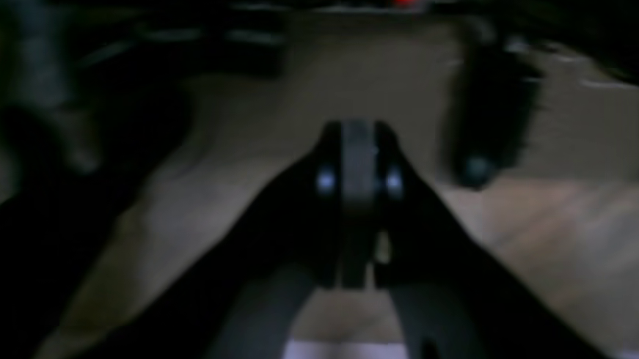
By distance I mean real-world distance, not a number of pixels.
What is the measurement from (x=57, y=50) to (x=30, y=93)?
0.566 feet

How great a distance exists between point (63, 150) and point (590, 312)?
142.6cm

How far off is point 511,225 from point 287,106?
2.047 feet

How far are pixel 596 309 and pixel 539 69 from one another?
0.79m

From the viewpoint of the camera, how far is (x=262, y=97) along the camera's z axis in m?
0.84

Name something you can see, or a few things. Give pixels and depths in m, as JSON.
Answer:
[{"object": "dim beige floor", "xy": [328, 86], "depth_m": 0.819}]

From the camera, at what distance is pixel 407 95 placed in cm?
81.4

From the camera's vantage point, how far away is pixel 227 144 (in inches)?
35.83

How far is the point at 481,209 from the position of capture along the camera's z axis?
952mm

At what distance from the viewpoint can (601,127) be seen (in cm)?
83.1

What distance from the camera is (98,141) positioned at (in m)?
0.90

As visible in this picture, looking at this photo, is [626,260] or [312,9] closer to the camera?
[312,9]

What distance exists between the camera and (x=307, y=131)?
87.7cm

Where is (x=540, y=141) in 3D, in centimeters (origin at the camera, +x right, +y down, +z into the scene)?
(49.5, -8.5, 85.5)

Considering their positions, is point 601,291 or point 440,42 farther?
point 601,291

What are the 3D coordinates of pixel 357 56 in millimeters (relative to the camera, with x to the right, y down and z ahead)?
(77, -246, 783)

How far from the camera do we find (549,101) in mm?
804
